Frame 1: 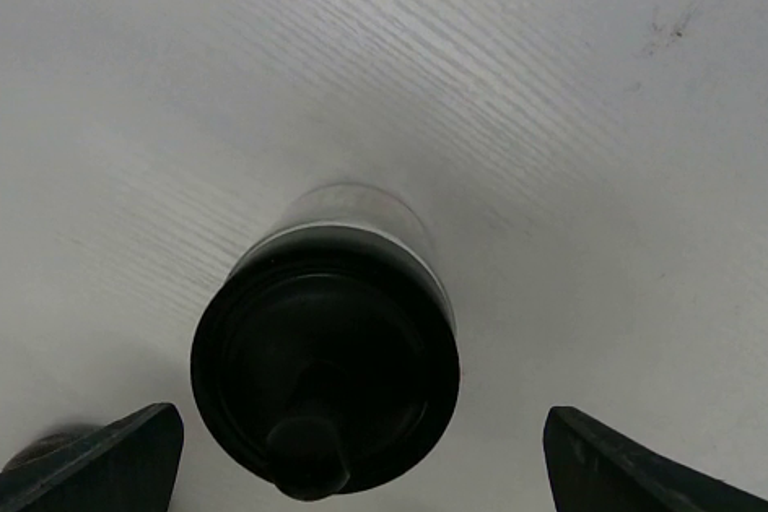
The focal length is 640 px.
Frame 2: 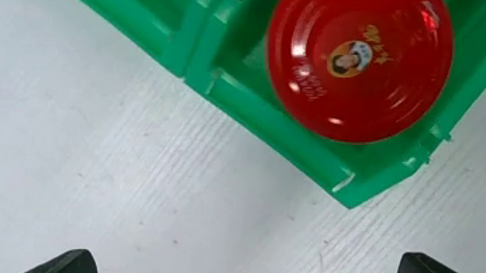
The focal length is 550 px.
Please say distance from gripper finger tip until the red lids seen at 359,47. 89 millimetres
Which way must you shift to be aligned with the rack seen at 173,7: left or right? Left
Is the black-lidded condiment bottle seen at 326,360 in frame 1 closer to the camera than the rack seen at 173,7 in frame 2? Yep
